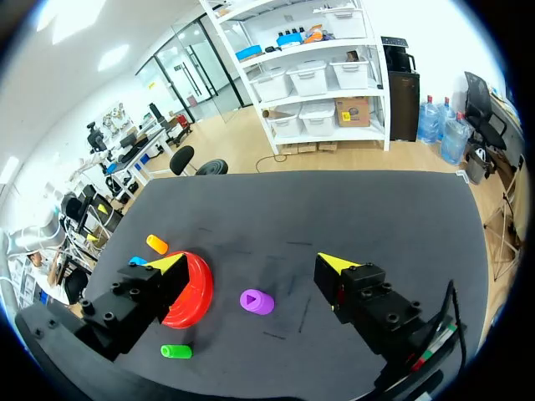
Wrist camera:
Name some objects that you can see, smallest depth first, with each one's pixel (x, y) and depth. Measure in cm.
purple cylinder: [254, 301]; 20.3 cm
red plate: [194, 302]; 25.8 cm
orange cylinder: [153, 241]; 37.1 cm
white storage bin: [349, 74]; 89.9 cm
white storage bin: [308, 78]; 101.4 cm
white storage bin: [272, 84]; 118.4 cm
cardboard box: [354, 111]; 121.6 cm
white storage bin: [318, 117]; 126.3 cm
black office chair: [181, 159]; 129.8 cm
white storage bin: [287, 126]; 147.0 cm
cardboard box: [326, 145]; 148.2 cm
cardboard box: [309, 146]; 156.5 cm
cardboard box: [290, 149]; 168.7 cm

